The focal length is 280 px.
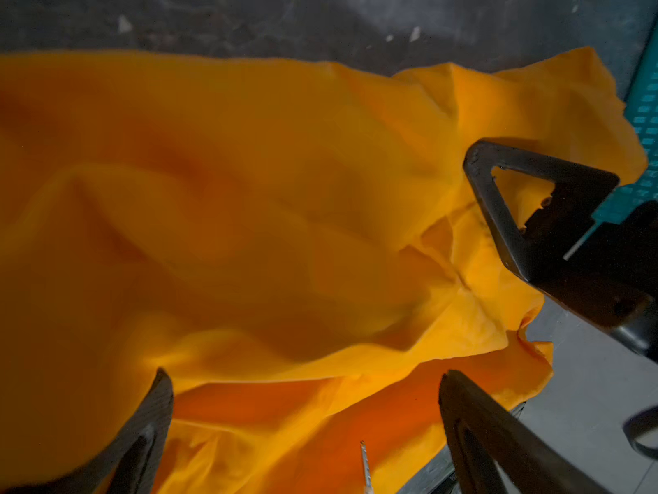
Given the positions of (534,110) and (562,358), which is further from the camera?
(562,358)

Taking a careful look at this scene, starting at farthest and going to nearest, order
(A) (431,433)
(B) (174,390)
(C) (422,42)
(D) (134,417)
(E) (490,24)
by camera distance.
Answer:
(A) (431,433)
(E) (490,24)
(C) (422,42)
(B) (174,390)
(D) (134,417)

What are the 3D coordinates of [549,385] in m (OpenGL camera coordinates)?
(0.470, -0.277, -0.649)

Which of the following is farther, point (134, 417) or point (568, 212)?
point (568, 212)

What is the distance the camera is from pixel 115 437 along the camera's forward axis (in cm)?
6.6

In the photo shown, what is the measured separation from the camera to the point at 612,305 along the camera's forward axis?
0.13 metres

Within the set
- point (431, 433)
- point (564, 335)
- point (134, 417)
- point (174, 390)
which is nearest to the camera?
point (134, 417)

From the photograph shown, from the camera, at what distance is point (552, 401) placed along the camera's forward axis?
64.6 cm

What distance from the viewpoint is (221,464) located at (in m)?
0.12

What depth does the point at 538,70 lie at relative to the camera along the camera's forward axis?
0.556ft

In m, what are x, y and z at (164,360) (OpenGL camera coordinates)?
(-0.049, -0.032, -0.080)

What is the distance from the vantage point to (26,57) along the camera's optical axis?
0.178 feet

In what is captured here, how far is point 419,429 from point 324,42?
21.7 cm

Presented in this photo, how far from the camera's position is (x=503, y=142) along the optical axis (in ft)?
0.52

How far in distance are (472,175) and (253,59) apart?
12.2cm

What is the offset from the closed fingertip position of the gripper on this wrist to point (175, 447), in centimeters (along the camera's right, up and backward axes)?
(-5.0, -2.4, -0.8)

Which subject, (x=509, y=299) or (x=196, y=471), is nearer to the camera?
(x=196, y=471)

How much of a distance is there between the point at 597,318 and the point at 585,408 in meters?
0.67

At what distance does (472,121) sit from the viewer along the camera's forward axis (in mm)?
139

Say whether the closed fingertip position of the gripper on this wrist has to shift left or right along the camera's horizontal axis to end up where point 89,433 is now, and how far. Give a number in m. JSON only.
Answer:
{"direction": "left", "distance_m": 0.048}

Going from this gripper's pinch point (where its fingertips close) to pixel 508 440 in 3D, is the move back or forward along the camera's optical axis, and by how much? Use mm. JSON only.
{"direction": "back", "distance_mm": 26}

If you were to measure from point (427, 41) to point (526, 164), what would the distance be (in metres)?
0.08

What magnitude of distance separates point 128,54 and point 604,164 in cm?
24.9

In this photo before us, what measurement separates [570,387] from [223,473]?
29.88 inches

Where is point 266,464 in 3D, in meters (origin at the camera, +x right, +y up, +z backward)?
(-0.030, -0.097, -0.133)

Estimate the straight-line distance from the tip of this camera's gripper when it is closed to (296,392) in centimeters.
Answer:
3.5

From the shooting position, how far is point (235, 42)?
3.16 inches
